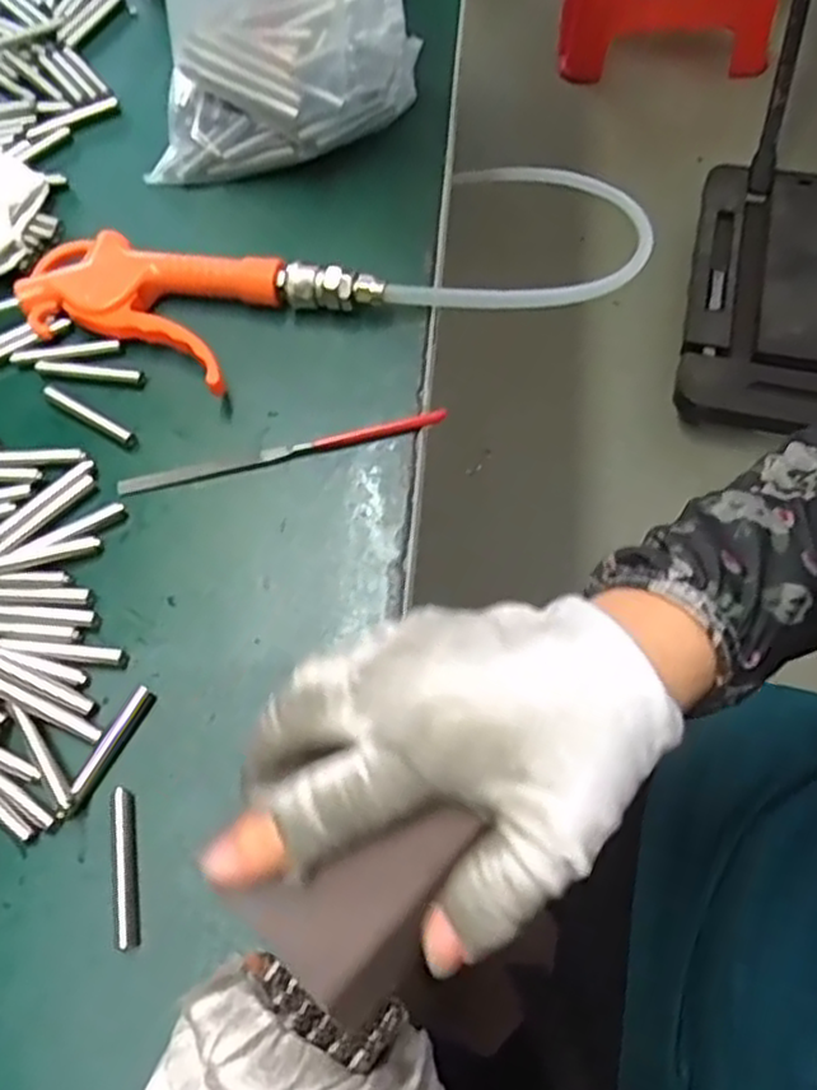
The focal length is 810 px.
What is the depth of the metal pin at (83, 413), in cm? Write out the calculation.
Edges: (43, 390), (134, 444)
True span ≈ 5.3 cm
Apparent span = √((134 − 43)² + (444 − 390)²) = 106 px
Depth = focal length × true span ÷ apparent span = 810 × 5.3 ÷ 106 = 40.5 cm
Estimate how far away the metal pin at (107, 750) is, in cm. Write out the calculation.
Edges: (149, 690), (72, 804)
True span ≈ 5.7 cm
Apparent span = √((149 − 72)² + (804 − 690)²) = 138 px
Depth = focal length × true span ÷ apparent span = 810 × 5.7 ÷ 138 = 33.5 cm
